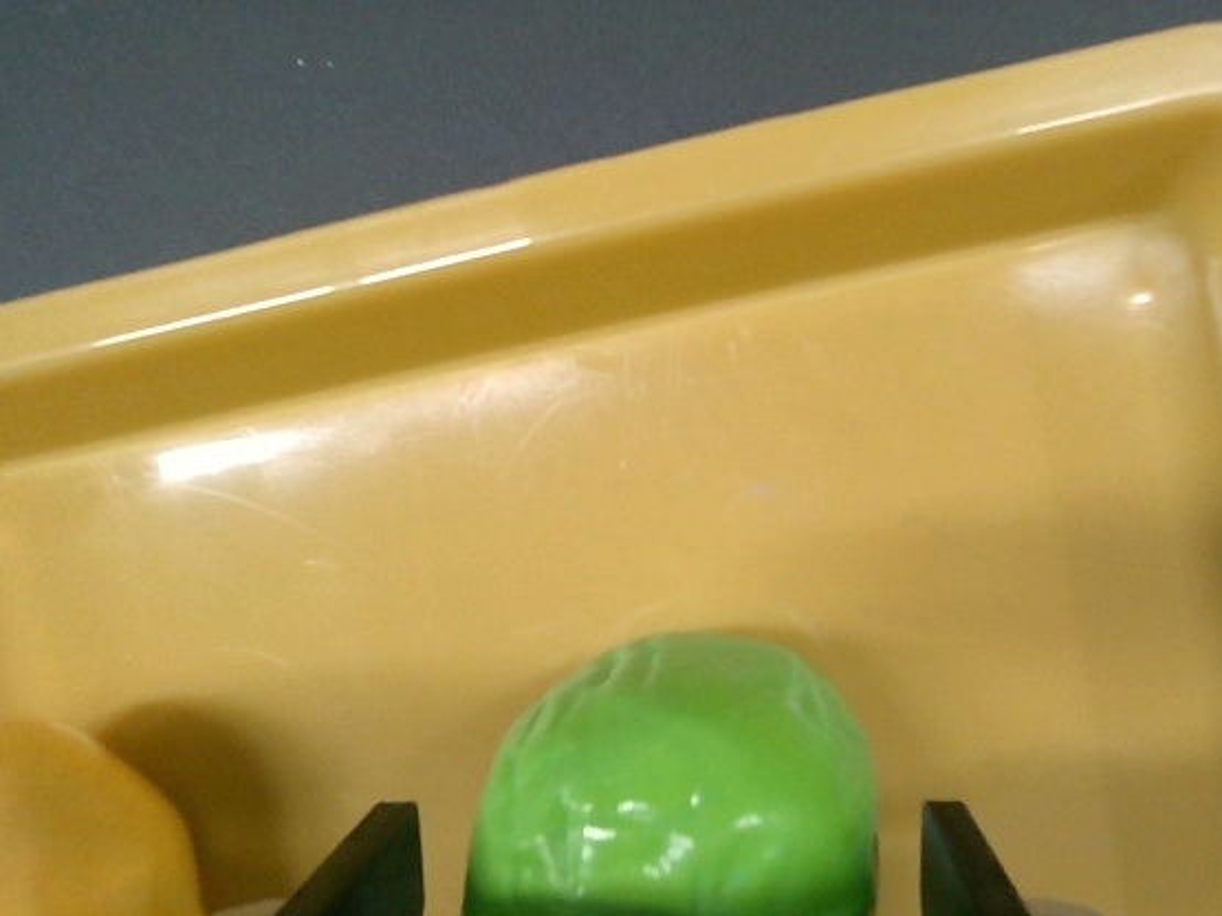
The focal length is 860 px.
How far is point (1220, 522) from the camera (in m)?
0.174
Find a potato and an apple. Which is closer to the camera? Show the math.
Potato: at (75, 859), depth ≈ 14.4 cm
Apple: at (674, 837), depth ≈ 12.2 cm
Depths: 12.2 < 14.4
Answer: apple
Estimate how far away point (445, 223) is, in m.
0.156
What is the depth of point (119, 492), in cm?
18.7
